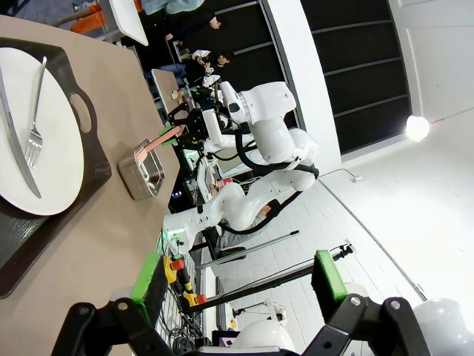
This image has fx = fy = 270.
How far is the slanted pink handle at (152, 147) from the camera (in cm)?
66.1
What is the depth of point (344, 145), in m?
5.39
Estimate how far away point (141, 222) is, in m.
0.63
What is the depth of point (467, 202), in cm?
283.3
